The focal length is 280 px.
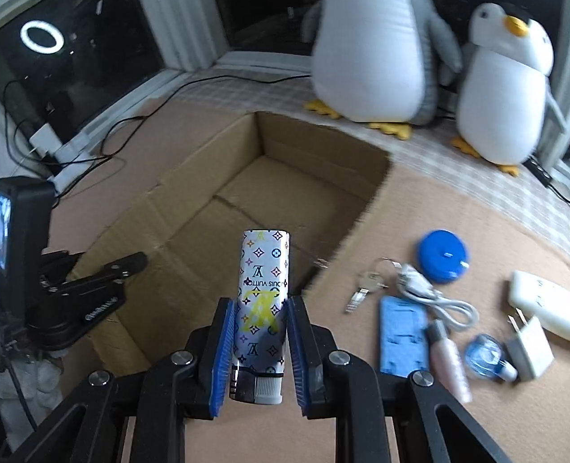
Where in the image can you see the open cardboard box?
(362,201)

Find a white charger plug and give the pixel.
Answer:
(530,346)

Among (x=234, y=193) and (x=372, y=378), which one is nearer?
(x=372, y=378)

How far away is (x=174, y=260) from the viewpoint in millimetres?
252

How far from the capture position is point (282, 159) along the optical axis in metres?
0.31

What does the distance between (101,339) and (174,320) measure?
68 mm

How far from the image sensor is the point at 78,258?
7.88 inches

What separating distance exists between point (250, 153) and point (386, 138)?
6.91 inches

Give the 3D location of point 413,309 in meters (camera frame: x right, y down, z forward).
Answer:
(0.105, 0.062, 0.200)

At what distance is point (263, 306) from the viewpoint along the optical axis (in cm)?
11.3

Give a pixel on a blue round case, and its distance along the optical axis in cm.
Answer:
(443,255), 21.3 cm

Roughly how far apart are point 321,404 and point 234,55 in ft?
2.12

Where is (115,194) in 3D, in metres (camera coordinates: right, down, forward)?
(-0.234, -0.052, 0.330)

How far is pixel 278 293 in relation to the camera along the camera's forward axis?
0.379 ft

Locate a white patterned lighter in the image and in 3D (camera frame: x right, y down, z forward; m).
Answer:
(262,317), at (-0.009, 0.036, 0.111)

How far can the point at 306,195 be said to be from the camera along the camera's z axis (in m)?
0.28

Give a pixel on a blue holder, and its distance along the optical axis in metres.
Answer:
[402, 337], 0.188 metres

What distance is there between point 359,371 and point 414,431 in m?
0.03

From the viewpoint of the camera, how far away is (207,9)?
43.3 centimetres

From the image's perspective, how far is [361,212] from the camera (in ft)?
0.83

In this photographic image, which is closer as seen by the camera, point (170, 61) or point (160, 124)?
point (160, 124)

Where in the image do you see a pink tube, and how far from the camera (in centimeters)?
(453,364), 15.7 centimeters

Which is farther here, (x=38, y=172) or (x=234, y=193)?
(x=38, y=172)
